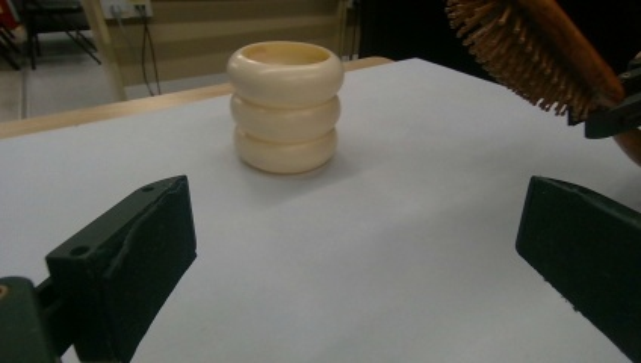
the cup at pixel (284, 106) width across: 9.7 centimetres
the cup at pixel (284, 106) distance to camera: 26.7 centimetres
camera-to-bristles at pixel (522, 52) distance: 19.8 centimetres
